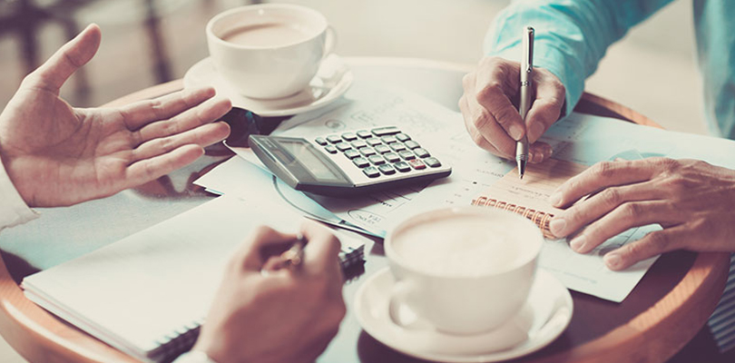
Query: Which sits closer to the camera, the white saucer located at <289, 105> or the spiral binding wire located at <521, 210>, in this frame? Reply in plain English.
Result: Comparing the white saucer located at <289, 105> with the spiral binding wire located at <521, 210>, the nearer to the camera is the spiral binding wire.
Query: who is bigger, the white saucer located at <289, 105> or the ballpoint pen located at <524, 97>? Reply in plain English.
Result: Comparing the real dimensions of the white saucer located at <289, 105> and the ballpoint pen located at <524, 97>, the bigger is the white saucer.
